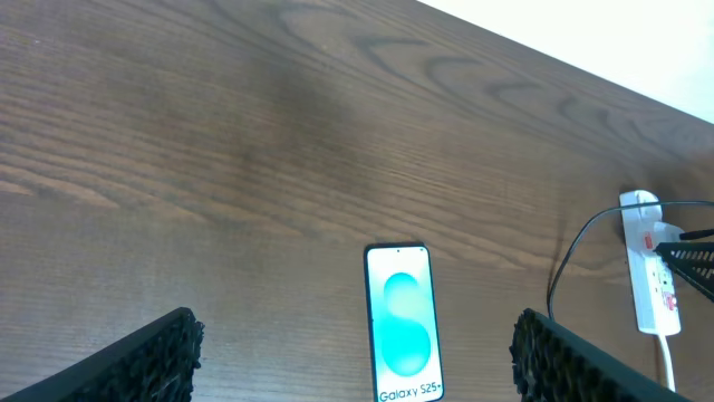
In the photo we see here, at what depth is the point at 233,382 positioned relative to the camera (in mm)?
309

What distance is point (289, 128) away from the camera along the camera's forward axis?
38.4cm

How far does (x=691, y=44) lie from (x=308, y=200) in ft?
2.030

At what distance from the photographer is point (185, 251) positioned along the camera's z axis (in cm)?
31.9

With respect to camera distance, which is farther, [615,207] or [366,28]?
[615,207]

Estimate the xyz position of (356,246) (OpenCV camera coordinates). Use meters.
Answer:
(-0.004, 0.047, 0.380)

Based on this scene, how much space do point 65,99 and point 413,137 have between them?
34.7 cm

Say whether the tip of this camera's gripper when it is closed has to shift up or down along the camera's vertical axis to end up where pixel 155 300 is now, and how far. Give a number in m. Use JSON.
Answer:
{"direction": "down", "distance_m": 0.050}

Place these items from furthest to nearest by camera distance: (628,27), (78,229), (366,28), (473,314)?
(628,27)
(366,28)
(473,314)
(78,229)

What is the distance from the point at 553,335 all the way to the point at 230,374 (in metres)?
0.303

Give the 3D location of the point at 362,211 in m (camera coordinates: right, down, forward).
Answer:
(0.002, 0.011, 0.392)

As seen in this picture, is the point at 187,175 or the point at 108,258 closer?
the point at 108,258

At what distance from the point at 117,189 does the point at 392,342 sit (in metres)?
0.290

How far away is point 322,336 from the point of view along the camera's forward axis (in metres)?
0.345

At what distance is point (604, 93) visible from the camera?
2.005 ft

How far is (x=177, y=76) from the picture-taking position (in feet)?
1.161

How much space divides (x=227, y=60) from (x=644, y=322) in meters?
0.631

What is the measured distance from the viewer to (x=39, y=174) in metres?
0.293

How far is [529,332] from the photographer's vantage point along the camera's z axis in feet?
0.288

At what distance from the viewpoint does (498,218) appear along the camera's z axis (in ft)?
1.509

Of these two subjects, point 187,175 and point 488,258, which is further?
point 488,258

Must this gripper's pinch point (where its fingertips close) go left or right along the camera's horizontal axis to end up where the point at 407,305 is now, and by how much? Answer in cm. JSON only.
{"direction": "right", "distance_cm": 5.1}

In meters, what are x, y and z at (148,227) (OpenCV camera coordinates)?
(-0.183, 0.022, 0.313)

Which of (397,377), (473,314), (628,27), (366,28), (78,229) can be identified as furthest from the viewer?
(628,27)

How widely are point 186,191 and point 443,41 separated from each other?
0.384 m

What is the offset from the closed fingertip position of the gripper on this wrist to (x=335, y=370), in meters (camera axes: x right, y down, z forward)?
(-0.022, 0.126, 0.247)

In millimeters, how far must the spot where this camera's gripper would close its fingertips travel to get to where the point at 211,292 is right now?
263
